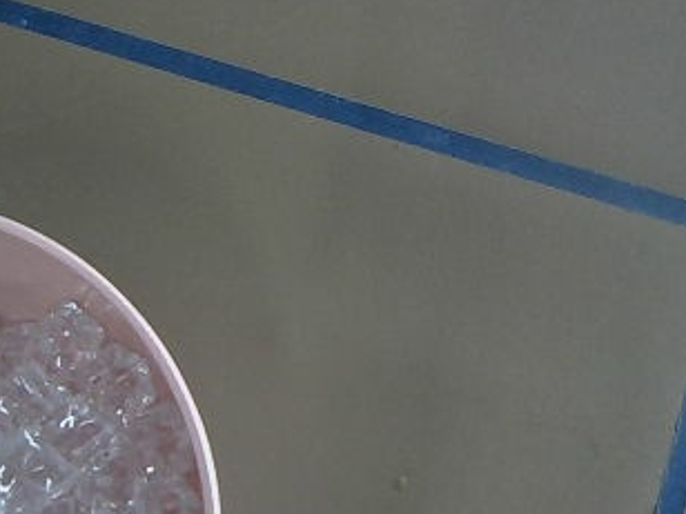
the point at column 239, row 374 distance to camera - 15.2 inches
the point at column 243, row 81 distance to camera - 15.7 inches
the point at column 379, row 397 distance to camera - 15.0 inches
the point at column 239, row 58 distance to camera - 15.8 inches
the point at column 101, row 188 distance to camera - 15.7 inches
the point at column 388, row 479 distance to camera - 14.8 inches
